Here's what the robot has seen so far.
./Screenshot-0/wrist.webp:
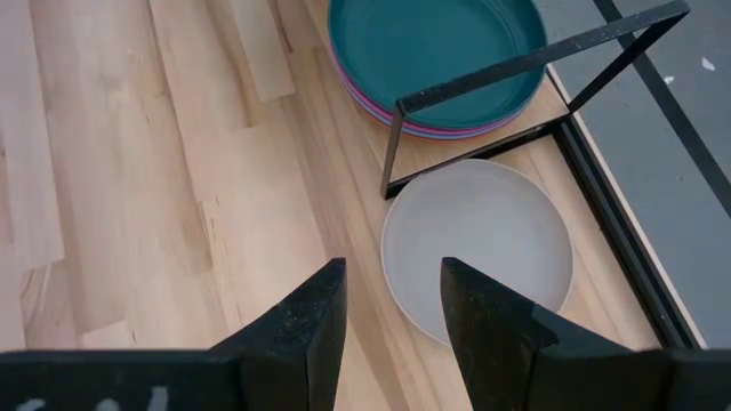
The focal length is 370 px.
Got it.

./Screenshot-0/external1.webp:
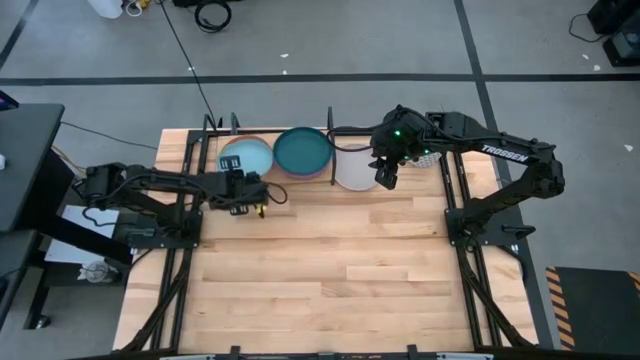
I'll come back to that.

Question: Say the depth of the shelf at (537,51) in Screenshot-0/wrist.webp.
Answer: approximately 0.227 m

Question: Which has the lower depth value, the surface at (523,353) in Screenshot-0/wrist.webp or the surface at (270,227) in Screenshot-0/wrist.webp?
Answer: the surface at (523,353) in Screenshot-0/wrist.webp

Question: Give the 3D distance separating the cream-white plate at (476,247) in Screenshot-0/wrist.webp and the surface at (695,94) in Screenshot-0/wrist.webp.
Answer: approximately 1.464 m

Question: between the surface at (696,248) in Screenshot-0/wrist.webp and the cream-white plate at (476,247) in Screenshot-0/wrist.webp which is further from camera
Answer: the surface at (696,248) in Screenshot-0/wrist.webp

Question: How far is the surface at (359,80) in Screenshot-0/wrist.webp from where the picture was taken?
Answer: approximately 0.308 m

